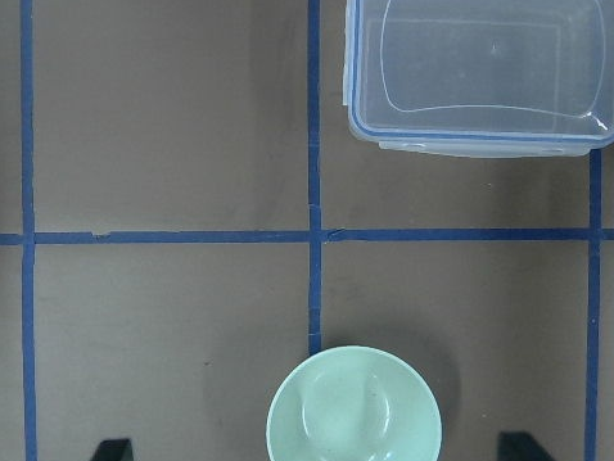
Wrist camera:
finger-to-green bowl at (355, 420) gap ... 14 inches
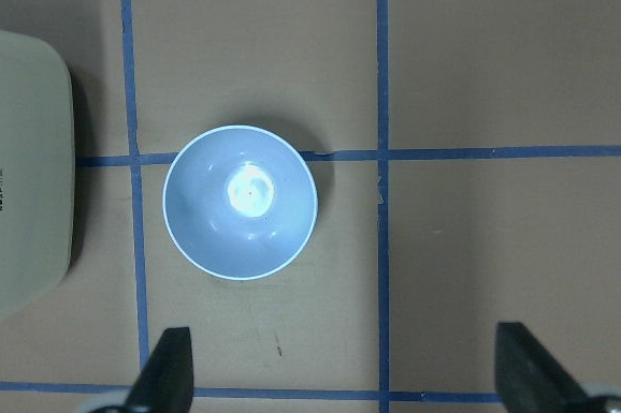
finger-to-blue bowl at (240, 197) gap ... 13 inches
